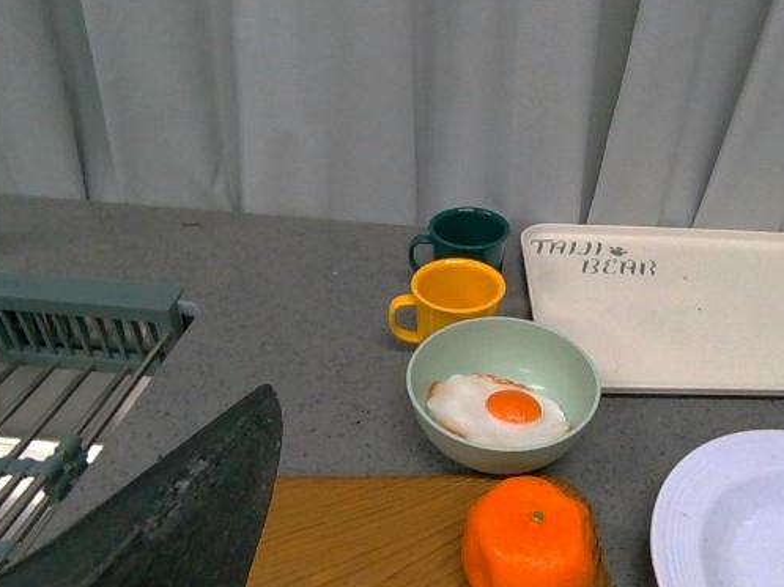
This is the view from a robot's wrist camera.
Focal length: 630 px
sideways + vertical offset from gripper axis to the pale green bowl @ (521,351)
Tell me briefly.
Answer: Move the gripper 0.022 meters right and 0.218 meters down.
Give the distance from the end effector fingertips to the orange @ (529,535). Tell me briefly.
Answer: It's 0.243 meters.
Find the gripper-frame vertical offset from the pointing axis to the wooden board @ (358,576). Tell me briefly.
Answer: Go 0.248 meters down.
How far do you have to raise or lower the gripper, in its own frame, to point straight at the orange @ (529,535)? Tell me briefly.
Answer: You'd move 0.200 meters down.
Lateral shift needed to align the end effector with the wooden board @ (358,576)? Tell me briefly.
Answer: 0.079 meters left, approximately.
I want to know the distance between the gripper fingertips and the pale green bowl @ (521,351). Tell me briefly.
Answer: My estimate: 0.392 meters.
